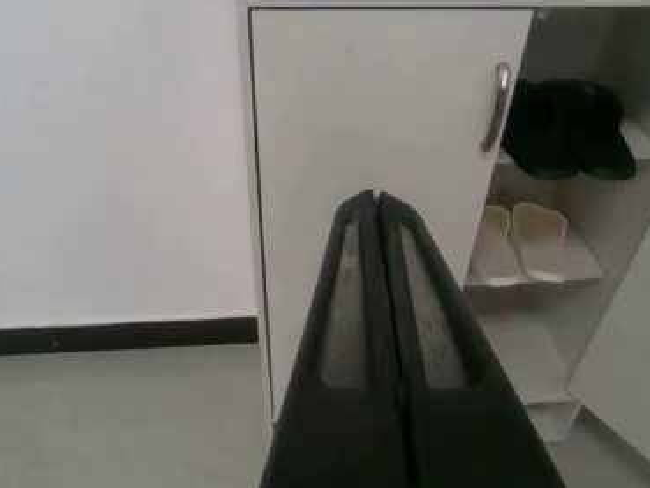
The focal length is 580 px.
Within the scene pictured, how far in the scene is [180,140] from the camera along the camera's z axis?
83.0cm

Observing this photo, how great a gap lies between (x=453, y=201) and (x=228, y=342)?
0.650m

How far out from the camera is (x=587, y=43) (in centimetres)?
79.5

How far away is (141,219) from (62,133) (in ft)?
0.582

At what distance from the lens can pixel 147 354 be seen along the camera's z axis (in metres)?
1.091

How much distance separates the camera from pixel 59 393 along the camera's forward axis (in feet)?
3.390

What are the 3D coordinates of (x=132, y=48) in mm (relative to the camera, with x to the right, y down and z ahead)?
(-248, -253, 737)

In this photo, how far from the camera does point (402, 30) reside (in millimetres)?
467

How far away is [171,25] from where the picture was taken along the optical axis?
0.723 meters

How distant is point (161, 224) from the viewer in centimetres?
92.6

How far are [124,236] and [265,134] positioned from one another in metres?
0.515

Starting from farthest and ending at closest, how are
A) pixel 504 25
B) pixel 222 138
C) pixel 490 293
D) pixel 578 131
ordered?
pixel 490 293 → pixel 222 138 → pixel 578 131 → pixel 504 25

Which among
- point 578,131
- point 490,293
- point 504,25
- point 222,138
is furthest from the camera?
point 490,293

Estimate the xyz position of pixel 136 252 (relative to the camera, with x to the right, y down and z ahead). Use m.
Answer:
(-0.314, 0.014, 0.960)

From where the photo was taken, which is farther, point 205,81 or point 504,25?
point 205,81

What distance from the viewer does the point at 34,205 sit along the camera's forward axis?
881mm

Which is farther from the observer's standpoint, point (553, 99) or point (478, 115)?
point (553, 99)

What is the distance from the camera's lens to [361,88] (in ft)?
1.623

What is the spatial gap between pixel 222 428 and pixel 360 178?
61.9 cm

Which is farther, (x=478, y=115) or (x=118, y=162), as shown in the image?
(x=118, y=162)

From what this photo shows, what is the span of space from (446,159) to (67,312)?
78.0 centimetres

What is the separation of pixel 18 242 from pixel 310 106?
652 millimetres

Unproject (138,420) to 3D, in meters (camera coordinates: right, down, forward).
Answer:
(-0.325, 0.305, 1.004)
